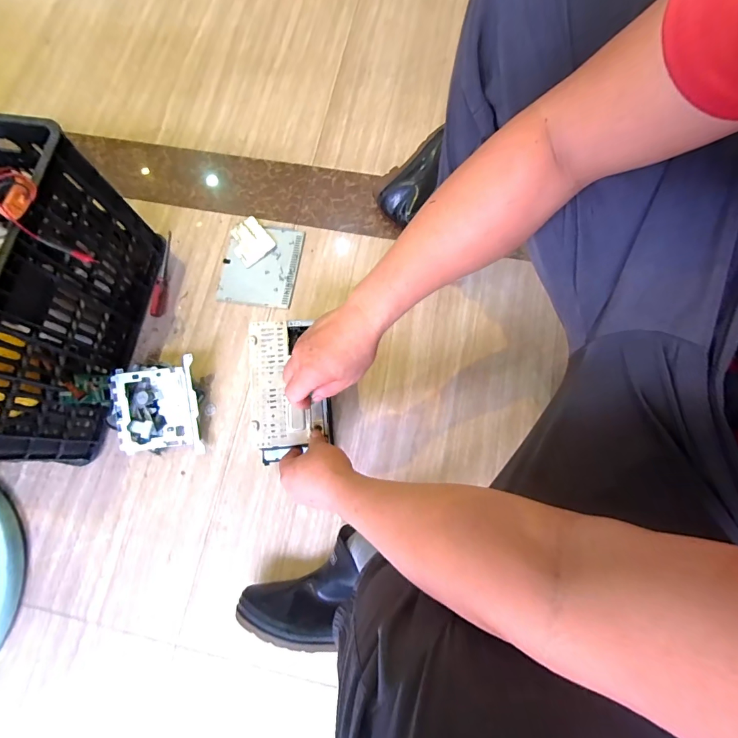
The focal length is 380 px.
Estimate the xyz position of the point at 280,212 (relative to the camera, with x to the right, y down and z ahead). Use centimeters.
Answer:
(-19.5, -34.3, 82.5)

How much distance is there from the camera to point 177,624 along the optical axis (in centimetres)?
65.9

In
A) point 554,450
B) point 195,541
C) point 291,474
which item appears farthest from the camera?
point 195,541

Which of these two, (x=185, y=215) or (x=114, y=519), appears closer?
(x=114, y=519)

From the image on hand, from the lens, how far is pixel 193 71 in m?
0.916

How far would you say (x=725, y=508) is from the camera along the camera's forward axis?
27.5 cm

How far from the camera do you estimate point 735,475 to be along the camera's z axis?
274 mm

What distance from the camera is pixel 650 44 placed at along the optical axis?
23.2 centimetres

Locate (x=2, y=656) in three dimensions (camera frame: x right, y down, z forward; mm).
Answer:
(-623, 490, 639)

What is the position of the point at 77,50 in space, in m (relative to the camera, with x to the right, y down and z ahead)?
(-0.745, -0.814, 0.959)

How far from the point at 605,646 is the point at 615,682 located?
0.058 ft

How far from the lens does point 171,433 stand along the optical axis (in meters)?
0.674

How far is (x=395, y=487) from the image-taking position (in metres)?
0.331

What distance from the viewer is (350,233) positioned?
2.621 ft

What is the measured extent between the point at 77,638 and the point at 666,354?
95.2 cm

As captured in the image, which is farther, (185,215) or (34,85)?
(34,85)

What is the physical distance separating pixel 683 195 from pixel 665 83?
12.2 cm

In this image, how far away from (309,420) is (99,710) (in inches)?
25.35

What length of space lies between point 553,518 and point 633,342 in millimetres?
195

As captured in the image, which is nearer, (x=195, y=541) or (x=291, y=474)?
(x=291, y=474)

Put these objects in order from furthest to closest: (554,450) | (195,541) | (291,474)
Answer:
(195,541)
(291,474)
(554,450)

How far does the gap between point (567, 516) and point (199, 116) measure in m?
1.083

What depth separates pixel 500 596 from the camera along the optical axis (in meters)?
0.210
